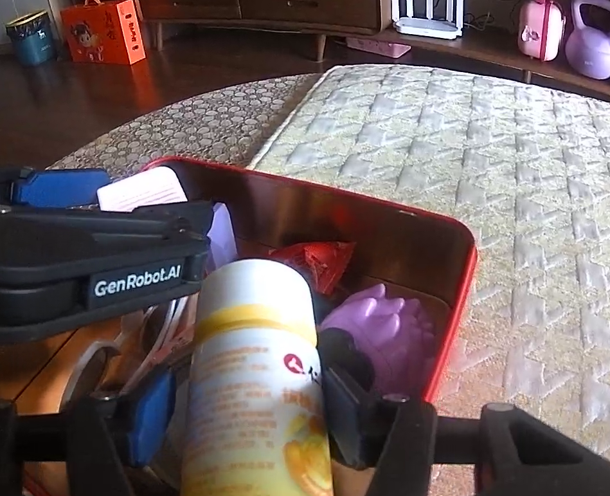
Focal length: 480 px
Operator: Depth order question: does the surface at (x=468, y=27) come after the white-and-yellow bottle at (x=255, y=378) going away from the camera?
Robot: Yes
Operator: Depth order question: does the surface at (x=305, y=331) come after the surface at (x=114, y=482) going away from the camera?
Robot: Yes
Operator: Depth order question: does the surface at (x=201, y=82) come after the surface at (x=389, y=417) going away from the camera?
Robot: Yes
